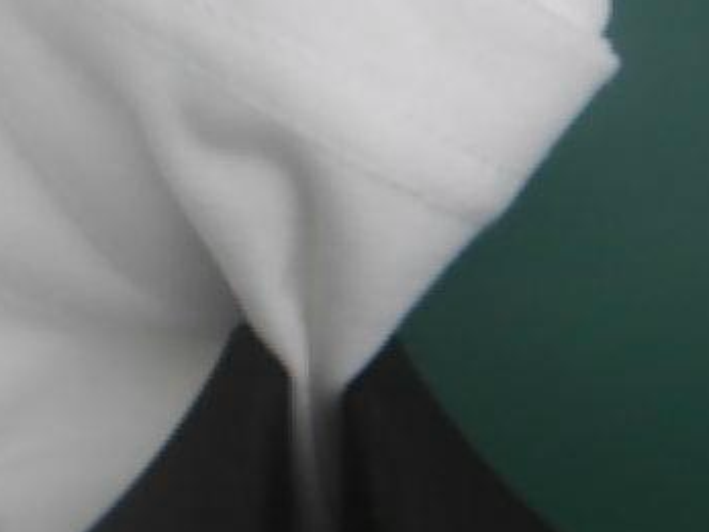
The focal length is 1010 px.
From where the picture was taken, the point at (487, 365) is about 0.190 m away.
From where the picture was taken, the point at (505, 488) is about 0.088 m away.
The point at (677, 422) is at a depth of 0.195 m.
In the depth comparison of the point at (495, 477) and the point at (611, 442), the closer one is the point at (495, 477).
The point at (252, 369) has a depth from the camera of 0.106 m.
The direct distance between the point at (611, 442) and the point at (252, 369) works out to 0.109 m.
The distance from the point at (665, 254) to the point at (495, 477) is 0.108 m.
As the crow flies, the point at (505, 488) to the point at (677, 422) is 0.117 m.
